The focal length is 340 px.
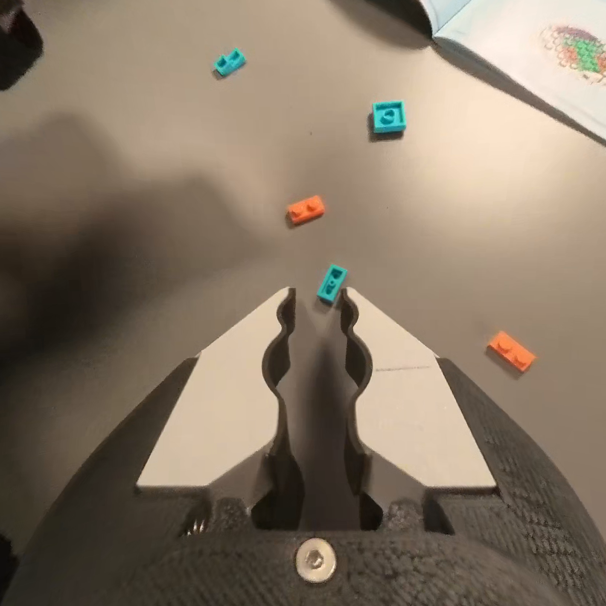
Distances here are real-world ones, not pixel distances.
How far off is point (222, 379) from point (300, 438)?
0.219 feet

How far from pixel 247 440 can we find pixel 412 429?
36mm

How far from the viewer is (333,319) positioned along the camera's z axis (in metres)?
0.154

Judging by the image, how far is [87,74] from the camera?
222 mm

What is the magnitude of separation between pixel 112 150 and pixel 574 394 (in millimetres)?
255

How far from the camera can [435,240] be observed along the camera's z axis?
15.9 centimetres

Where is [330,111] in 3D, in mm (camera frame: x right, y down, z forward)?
(16, -100, 189)

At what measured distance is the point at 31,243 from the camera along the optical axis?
189 mm

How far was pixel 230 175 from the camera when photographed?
18.6 centimetres

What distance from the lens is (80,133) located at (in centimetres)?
20.8

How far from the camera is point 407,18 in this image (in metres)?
0.201

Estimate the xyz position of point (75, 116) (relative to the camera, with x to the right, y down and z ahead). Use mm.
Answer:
(-131, -106, 212)

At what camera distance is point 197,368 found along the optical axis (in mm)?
93

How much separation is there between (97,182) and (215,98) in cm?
7.9

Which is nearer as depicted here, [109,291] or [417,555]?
[417,555]

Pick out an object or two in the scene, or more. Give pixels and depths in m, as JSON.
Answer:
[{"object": "small teal two-stud plate", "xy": [332, 284], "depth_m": 0.154}, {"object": "open pale-blue instruction booklet", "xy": [574, 23], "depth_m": 0.180}]
